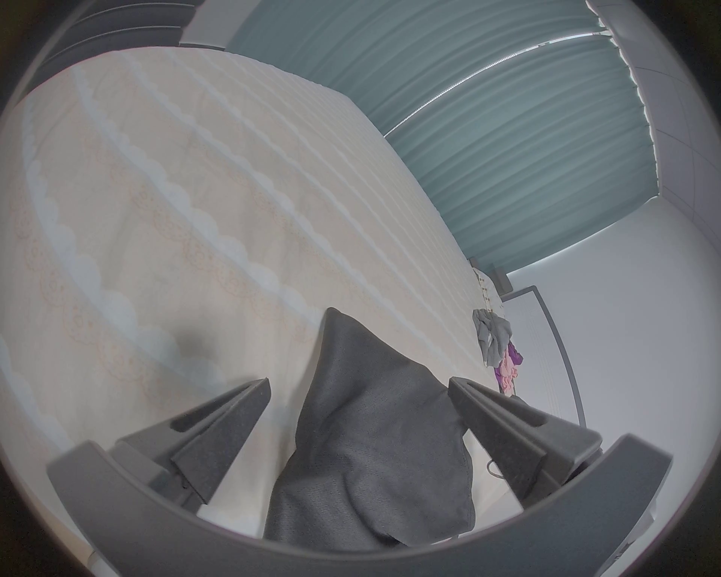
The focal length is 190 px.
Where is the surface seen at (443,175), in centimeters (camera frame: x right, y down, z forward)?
(62.8, -85.6, 127.4)

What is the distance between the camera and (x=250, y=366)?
0.321 ft

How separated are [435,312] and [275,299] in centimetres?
30.8

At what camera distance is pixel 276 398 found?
0.331ft

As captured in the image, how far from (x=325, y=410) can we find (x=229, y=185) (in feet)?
0.596

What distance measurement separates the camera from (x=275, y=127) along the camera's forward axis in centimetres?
19.9

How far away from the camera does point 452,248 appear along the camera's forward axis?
91.3cm

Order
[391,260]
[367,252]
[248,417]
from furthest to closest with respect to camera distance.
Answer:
[391,260]
[367,252]
[248,417]

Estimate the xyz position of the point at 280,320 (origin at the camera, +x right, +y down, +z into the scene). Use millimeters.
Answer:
(-54, 21, 124)

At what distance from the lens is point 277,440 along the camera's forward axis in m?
0.089

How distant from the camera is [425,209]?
2.518 ft

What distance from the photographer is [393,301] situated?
0.250m

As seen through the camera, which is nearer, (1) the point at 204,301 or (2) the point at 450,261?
(1) the point at 204,301

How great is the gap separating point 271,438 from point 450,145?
5.411 ft

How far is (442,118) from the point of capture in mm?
988

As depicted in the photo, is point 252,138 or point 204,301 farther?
point 252,138

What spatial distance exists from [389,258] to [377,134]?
0.937 meters

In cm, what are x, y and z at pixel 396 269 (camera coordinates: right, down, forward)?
(5.5, -3.0, 29.4)

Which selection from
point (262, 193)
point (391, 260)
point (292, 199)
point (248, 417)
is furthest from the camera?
point (391, 260)

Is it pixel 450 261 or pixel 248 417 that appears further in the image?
pixel 450 261

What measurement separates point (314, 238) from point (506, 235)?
1896 millimetres

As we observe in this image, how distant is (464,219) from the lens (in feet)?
4.820
